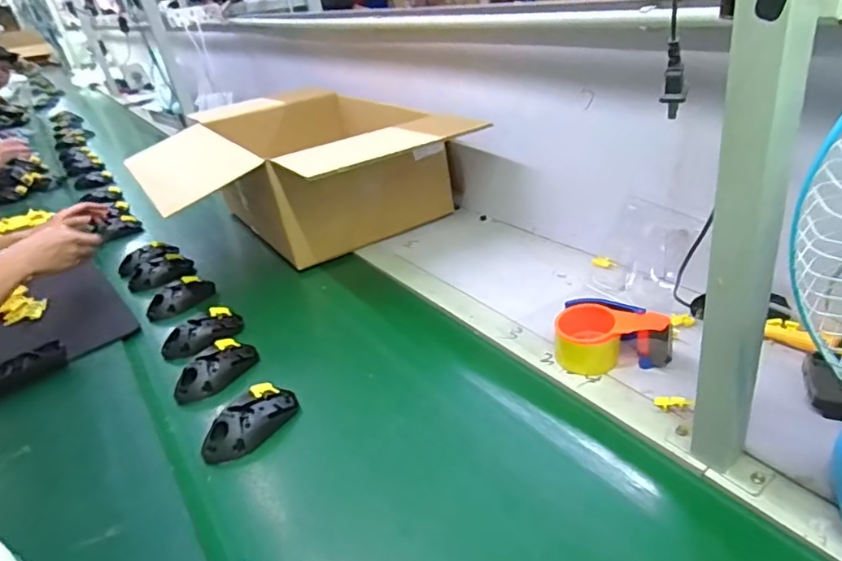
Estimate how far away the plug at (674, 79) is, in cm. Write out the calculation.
Edge pixels: (680, 44), (668, 119)
Real size ≈ 5.4 cm
Size in the image = √((680 − 668)² + (119 − 44)²) = 76 px
Focal length ≈ 540 px
Distance = focal length × real size ÷ size in the image = 540 × 5.4 ÷ 76 = 38.4 cm
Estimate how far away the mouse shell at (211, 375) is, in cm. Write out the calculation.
Edge pixels: (176, 402), (253, 345)
Real size ≈ 13.1 cm
Size in the image = √((253 − 176)² + (402 − 345)²) = 96 px
Distance = focal length × real size ÷ size in the image = 540 × 13.1 ÷ 96 = 73.7 cm
